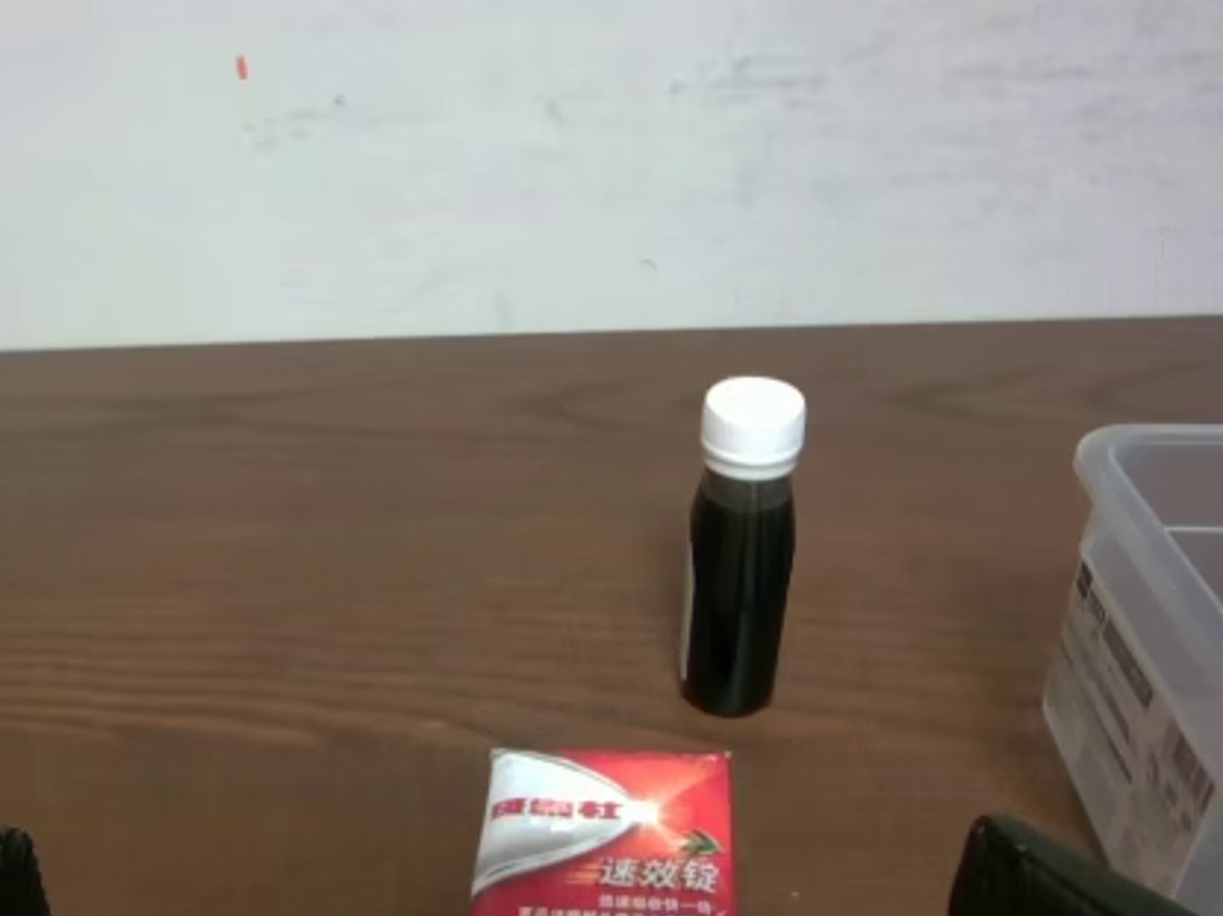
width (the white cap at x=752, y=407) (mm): 29
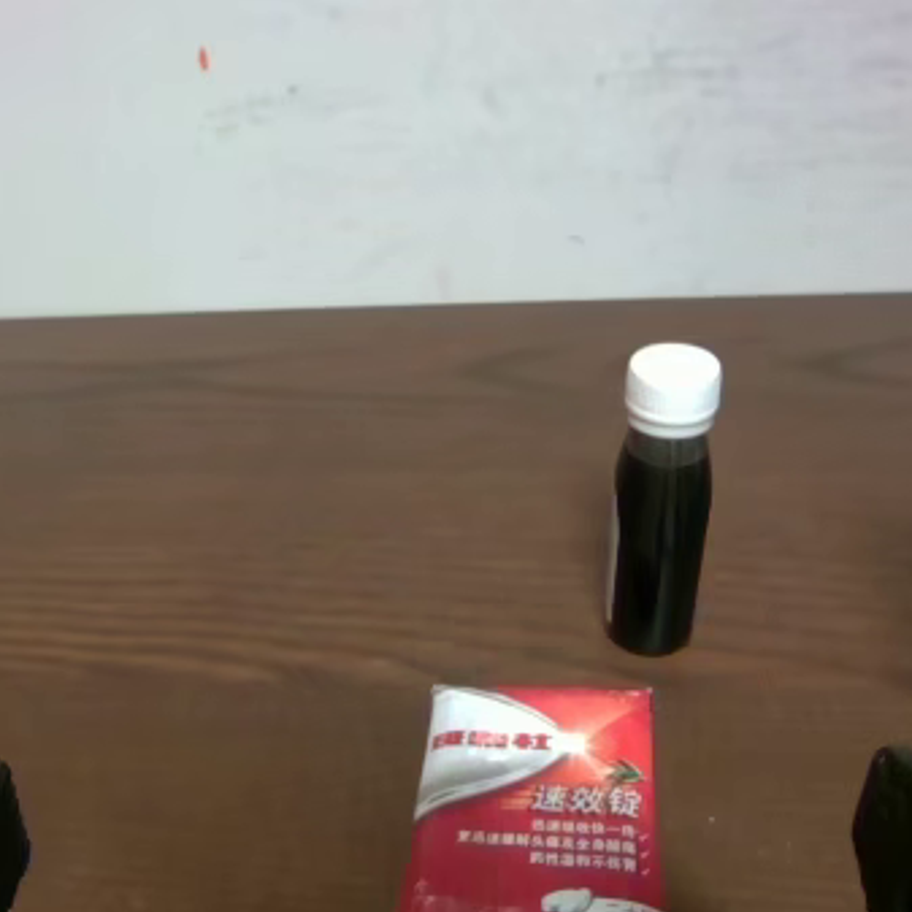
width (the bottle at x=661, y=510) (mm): 31
